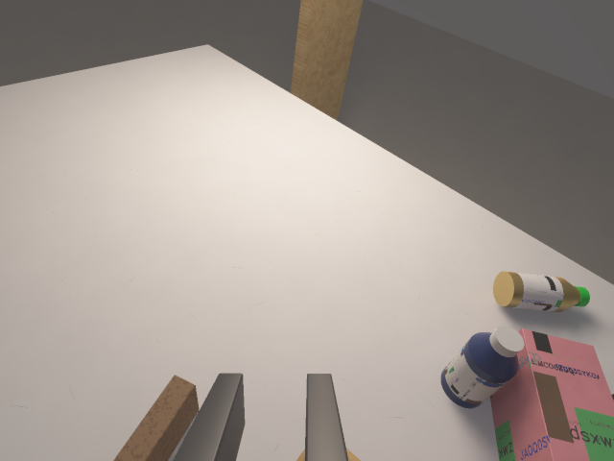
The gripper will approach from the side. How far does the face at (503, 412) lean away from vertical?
approximately 0 deg
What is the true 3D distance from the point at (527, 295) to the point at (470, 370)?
approximately 19 cm
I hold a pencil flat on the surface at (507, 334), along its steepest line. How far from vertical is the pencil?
approximately 90 deg
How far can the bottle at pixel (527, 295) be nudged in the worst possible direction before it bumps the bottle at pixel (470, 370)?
approximately 12 cm
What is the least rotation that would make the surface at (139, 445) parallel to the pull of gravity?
approximately 90 deg
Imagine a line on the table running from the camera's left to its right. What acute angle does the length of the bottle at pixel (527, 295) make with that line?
approximately 1 deg
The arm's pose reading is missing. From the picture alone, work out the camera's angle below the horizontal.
approximately 45 deg
